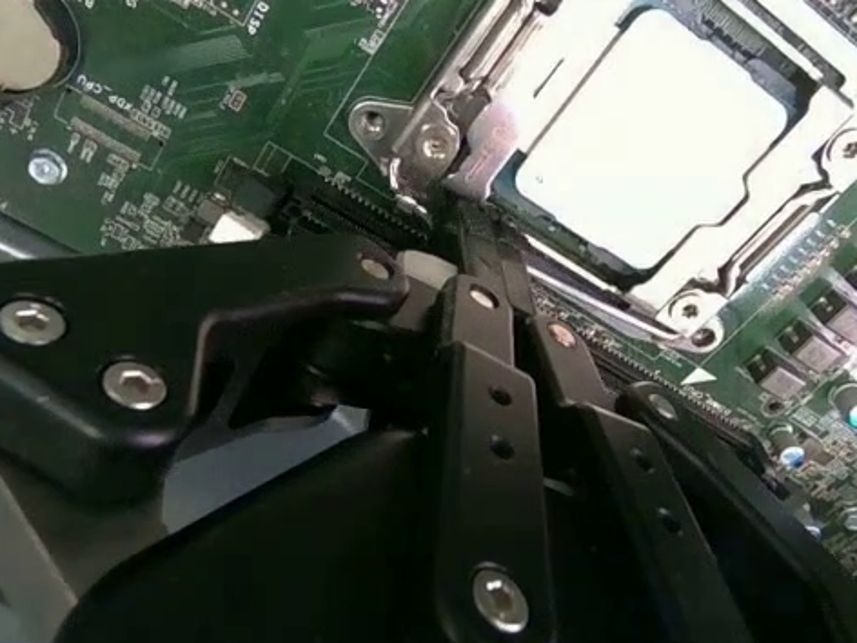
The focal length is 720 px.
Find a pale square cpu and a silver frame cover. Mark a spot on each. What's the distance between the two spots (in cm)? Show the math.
Pale square cpu: at (654, 129), depth ≈ 13.9 cm
Silver frame cover: at (472, 149), depth ≈ 14.2 cm
Gap across the image ≈ 3.5 cm
Depth gap = 14.2 − 13.9 = 0.3 cm
Straight-line distance = √(gap across the image² + depth gap²) = √(3.5² + 0.3²) = 3.5 cm
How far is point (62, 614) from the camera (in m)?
0.06
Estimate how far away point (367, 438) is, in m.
0.09
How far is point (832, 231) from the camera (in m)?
0.16
